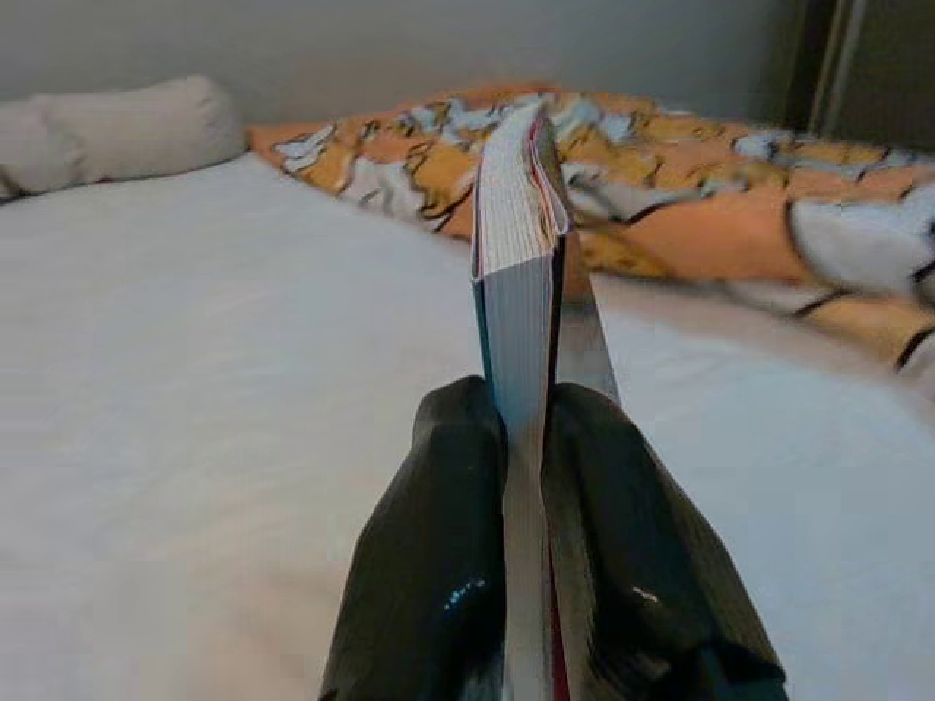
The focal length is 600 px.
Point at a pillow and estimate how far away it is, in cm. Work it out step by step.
Pixel: (180, 124)
Opposite edges: (137, 90), (147, 176)
Size in the image = √((147 − 137)² + (176 − 90)²) = 87 px
True size ≈ 13.4 cm
Distance from the camera = focal length × true size ÷ size in the image = 600 × 13.4 ÷ 87 = 92.4 cm
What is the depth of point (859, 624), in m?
0.23
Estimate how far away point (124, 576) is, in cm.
29.3
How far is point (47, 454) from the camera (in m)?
0.38
